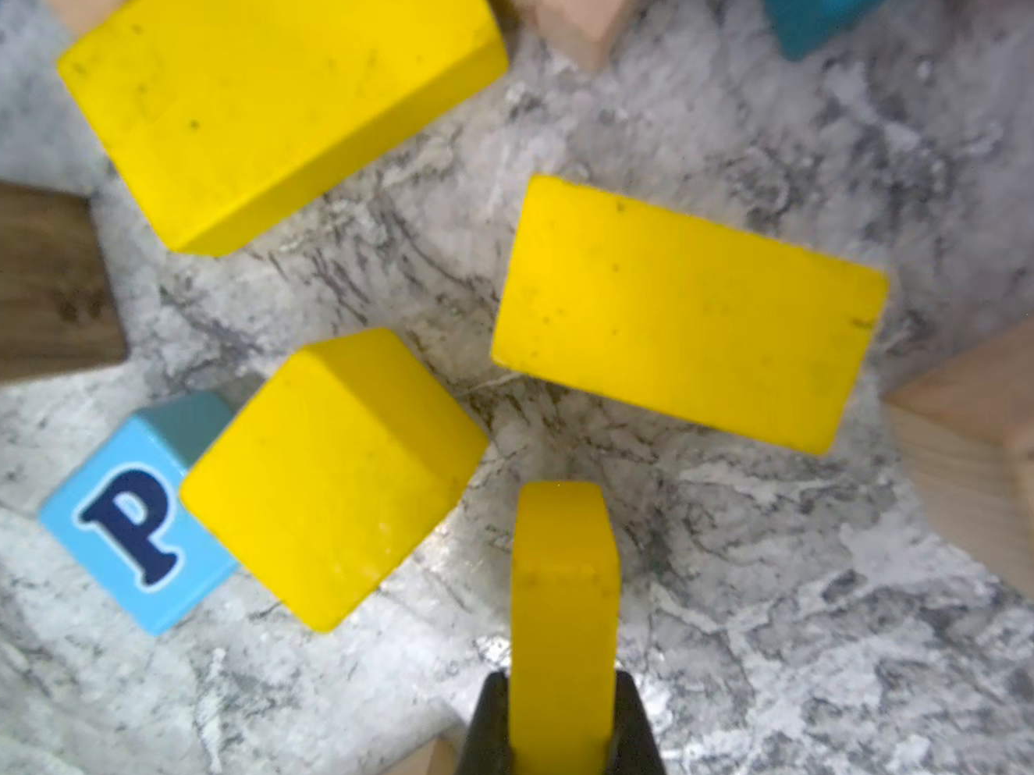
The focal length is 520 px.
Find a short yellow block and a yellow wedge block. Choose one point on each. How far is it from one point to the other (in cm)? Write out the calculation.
Short yellow block: at (338, 467), depth: about 7.0 cm
Yellow wedge block: at (566, 569), depth: about 6.9 cm
Gap in the image plane: about 3.3 cm
Depth gap = 7.0 - 6.9 = 0.1 cm
Total distance = sqrt(gap in the image plane^2 + depth gap^2) = sqrt(3.3^2 + 0.1^2) = 3.3 cm
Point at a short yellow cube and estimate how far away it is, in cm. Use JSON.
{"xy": [296, 48], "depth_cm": 7.5}
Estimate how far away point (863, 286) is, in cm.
6.9
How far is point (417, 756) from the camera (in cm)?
11.2
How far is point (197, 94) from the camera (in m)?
0.076
